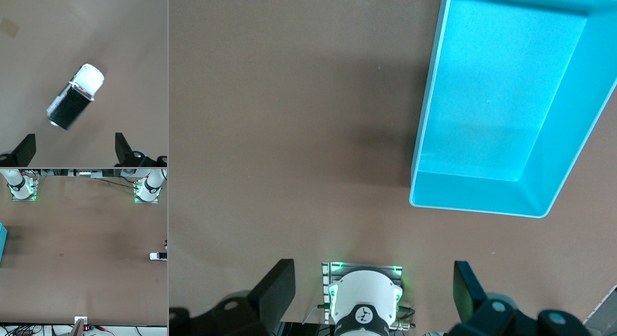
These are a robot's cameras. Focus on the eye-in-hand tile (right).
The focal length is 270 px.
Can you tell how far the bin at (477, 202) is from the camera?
46.9 centimeters
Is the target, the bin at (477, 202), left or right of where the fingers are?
right
